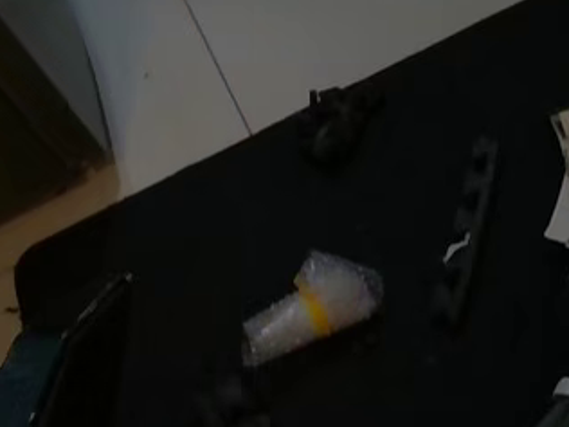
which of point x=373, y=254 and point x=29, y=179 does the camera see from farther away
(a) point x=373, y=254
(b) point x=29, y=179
(b)
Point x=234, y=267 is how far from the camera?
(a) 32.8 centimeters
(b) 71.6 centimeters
(b)
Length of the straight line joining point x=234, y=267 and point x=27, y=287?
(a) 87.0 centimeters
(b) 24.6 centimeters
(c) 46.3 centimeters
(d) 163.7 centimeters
(b)
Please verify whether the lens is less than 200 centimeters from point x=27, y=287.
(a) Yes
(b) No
(a)
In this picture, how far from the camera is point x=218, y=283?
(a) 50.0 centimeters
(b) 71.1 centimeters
(b)
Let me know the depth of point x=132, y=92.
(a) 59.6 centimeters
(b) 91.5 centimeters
(b)
